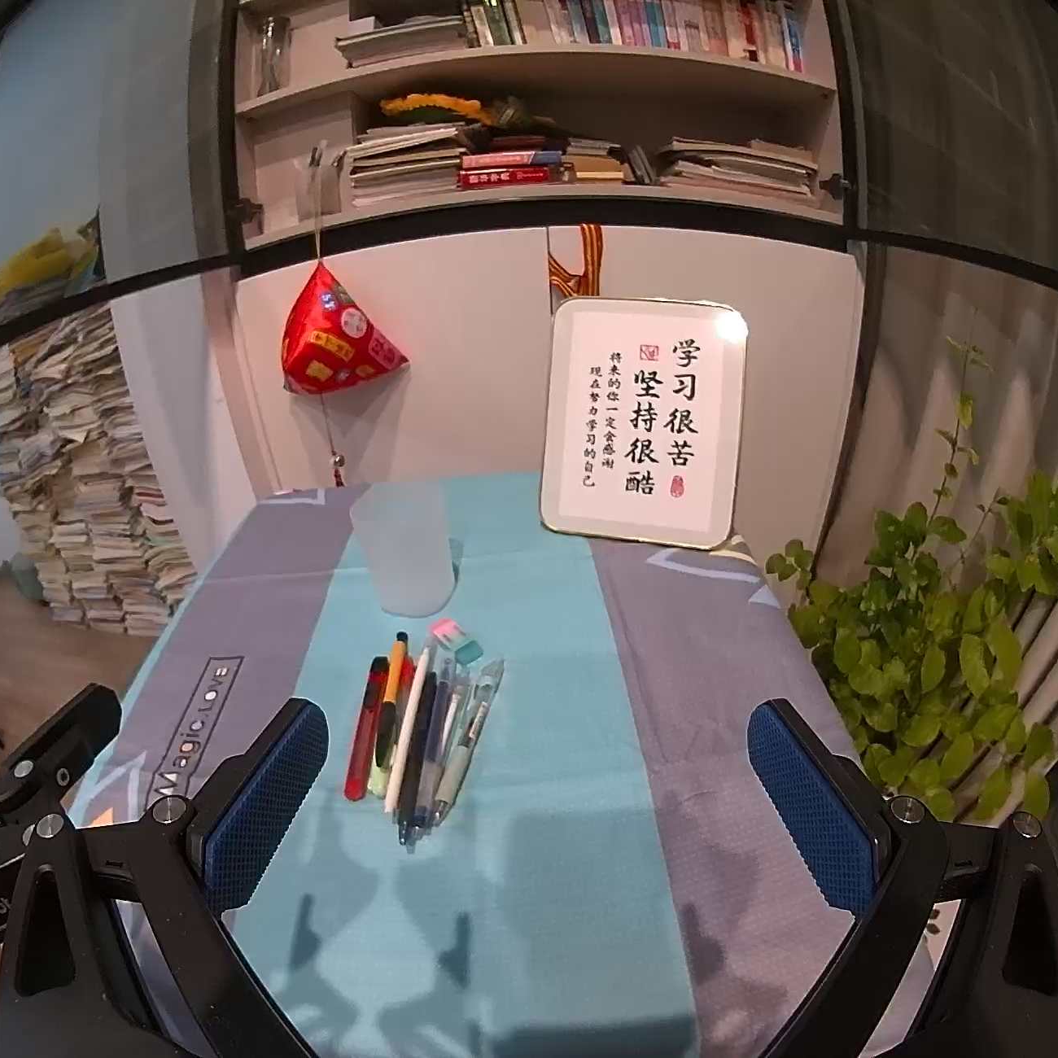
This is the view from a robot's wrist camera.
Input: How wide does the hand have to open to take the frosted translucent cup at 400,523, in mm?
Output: 69
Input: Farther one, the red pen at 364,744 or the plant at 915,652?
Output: plant
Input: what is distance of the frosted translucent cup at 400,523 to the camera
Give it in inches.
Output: 14.2
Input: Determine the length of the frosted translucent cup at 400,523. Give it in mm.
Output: 114
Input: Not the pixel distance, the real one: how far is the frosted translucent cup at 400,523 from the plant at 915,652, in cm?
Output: 61.2
